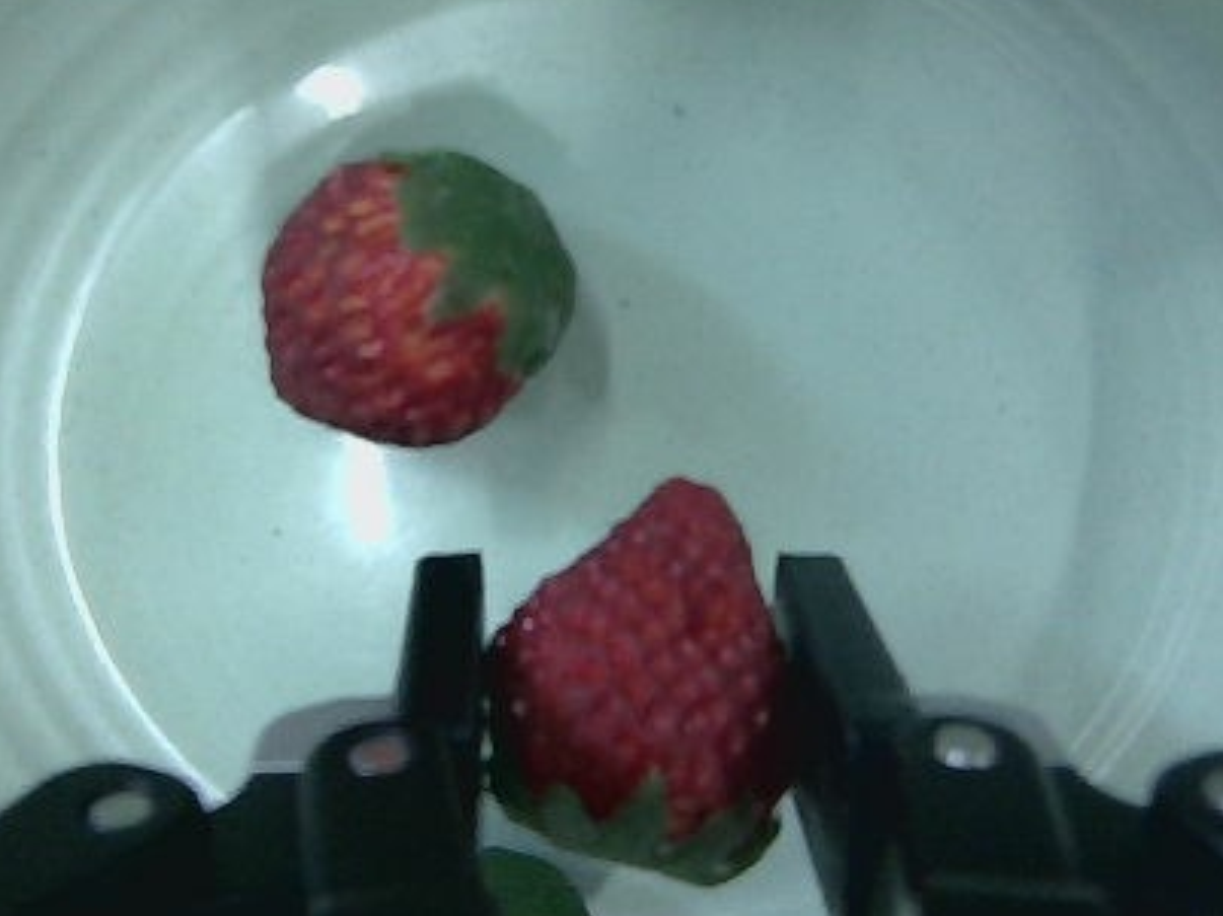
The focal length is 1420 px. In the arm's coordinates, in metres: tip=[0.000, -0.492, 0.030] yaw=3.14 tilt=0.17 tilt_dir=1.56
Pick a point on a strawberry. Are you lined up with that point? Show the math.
Strawberry: at (424, 275)
Spot straight below the gripper: (635, 638)
Gap right in the image ~ -0.021 m
Gap up in the image ~ 0.045 m
Image right, in the arm's axes = (cos(yaw), sin(yaw)) = (cos(3.14), sin(3.14)) = (-1.000, 0.002)
Image up, in the arm's axes = (-sin(yaw), cos(yaw)) = (-0.002, -1.000)
Move = gap right * image right + gap up * image up = -0.021 * (-1.000, 0.002) + 0.045 * (-0.002, -1.000) = (0.021, -0.045) m
Target = tip + move = (0.000, -0.492) + (0.021, -0.045) = (0.021, -0.537) m
Length of the move = sqrt(0.021**2 + (-0.045)**2) = 0.050 m
Lined up (within 0.02 m)? 0.050 >= 0.02, so no
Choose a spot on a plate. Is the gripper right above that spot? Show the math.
Plate: at (1005, 229)
Spot straight below the gripper: (635, 638)
Gap right in the image ~ 0.043 m
Gap up in the image ~ 0.041 m
Image right, in the arm's axes = (cos(yaw), sin(yaw)) = (cos(3.14), sin(3.14)) = (-1.000, 0.002)
Image up, in the arm's axes = (-sin(yaw), cos(yaw)) = (-0.002, -1.000)
Move = gap right * image right + gap up * image up = 0.043 * (-1.000, 0.002) + 0.041 * (-0.002, -1.000) = (-0.043, -0.041) m
Target = tip + move = (0.000, -0.492) + (-0.043, -0.041) = (-0.043, -0.533) m
Length of the move = sqrt((-0.043)**2 + (-0.041)**2) = 0.059 m
Lined up (within 0.02 m)? 0.059 >= 0.02, so no
